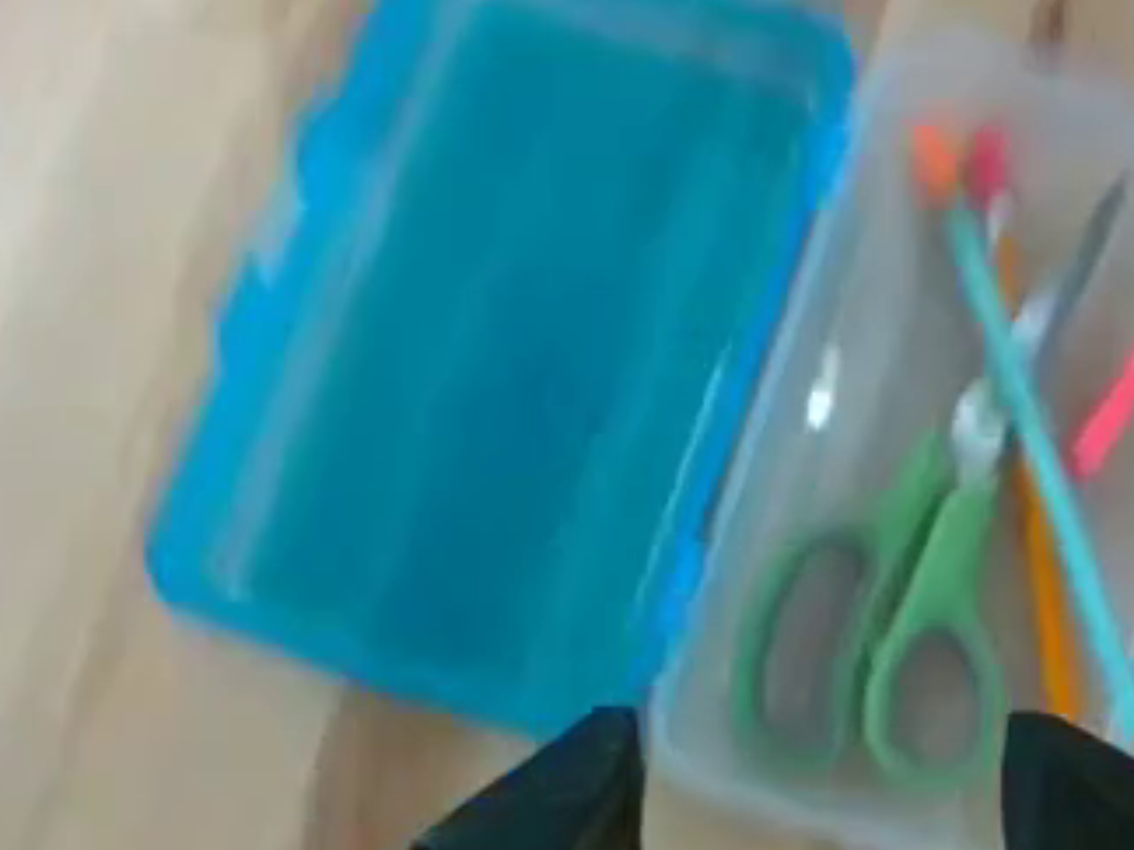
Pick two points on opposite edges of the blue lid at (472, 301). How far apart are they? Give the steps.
True size ~ 14.8 cm
Edges: (272, 234), (746, 395)
Size in pixels = sqrt((746 - 272)**2 + (395 - 234)**2) = 501 px
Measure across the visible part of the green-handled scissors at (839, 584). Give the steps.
True size ~ 6.1 cm
Edges: (761, 584), (981, 584)
Size in pixels = 981 - 761 = 220 px
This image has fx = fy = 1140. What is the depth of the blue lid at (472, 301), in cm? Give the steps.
Depth = focal length * true size / size in pixels = 1140 * 14.8 / 501 = 33.7 cm
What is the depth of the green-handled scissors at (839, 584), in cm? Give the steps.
Depth = focal length * true size / size in pixels = 1140 * 6.1 / 220 = 31.6 cm
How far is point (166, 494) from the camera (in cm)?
32.0
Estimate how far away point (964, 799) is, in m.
0.309
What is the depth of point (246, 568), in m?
0.318
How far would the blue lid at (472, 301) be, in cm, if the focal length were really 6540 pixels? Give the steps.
Depth = focal length * true size / size in pixels = 6540 * 14.8 / 501 = 193.2 cm
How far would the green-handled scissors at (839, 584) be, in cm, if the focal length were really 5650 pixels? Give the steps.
Depth = focal length * true size / size in pixels = 5650 * 6.1 / 220 = 156.7 cm
